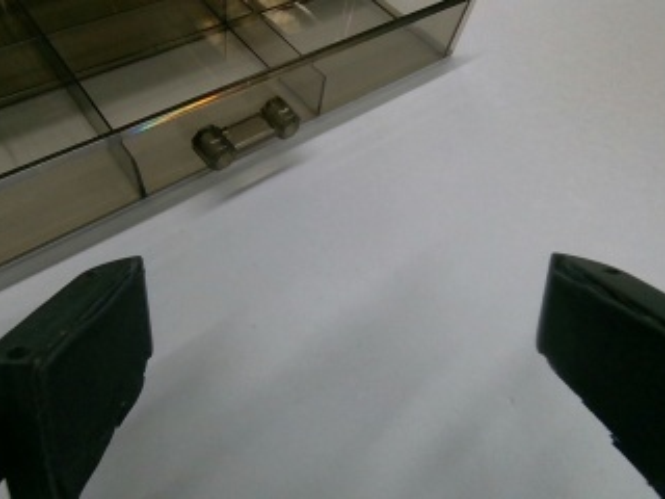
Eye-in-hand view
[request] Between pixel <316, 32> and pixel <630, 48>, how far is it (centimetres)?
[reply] 15.5 cm
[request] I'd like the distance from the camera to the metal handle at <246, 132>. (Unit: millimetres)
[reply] 142 mm
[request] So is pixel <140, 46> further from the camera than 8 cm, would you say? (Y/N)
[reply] Y
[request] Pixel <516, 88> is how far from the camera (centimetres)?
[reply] 19.9 cm
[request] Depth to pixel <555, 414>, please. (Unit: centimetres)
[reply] 12.2 cm
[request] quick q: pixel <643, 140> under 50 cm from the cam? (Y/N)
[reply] Y
